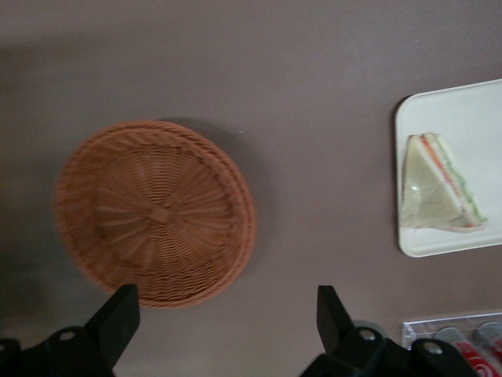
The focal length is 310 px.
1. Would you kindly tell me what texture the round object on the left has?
A woven, wicker-like texture
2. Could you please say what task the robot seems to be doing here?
Possibly picking up or moving food items
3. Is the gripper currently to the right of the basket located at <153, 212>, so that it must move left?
yes
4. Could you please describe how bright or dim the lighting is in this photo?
The lighting is fairly dim, with the left side looking darker.
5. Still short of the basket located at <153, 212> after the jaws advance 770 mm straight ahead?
no
